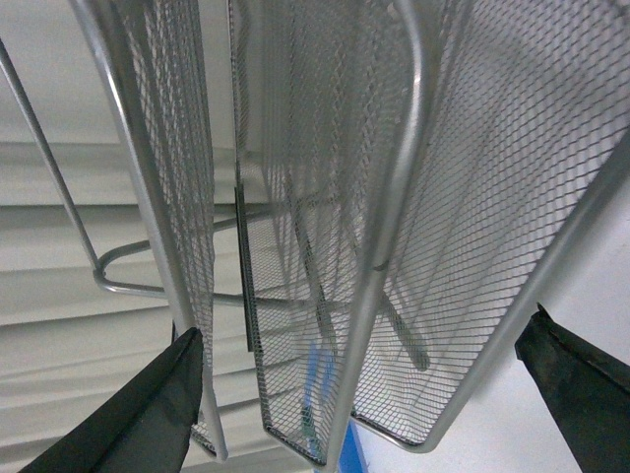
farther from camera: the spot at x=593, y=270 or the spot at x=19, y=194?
the spot at x=19, y=194
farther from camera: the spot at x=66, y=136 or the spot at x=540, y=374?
the spot at x=66, y=136
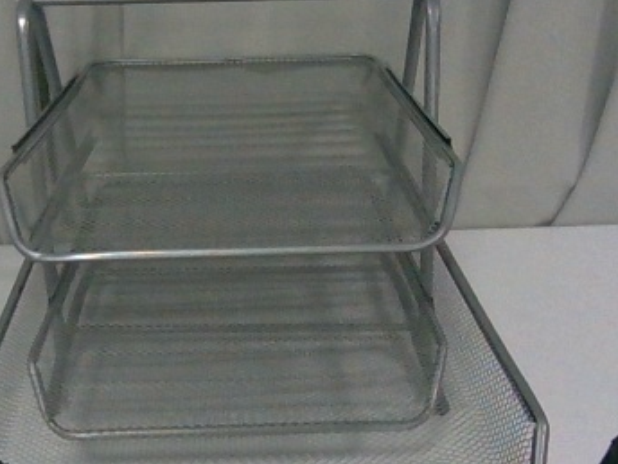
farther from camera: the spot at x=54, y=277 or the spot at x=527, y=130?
the spot at x=527, y=130
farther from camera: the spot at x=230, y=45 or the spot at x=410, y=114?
the spot at x=230, y=45
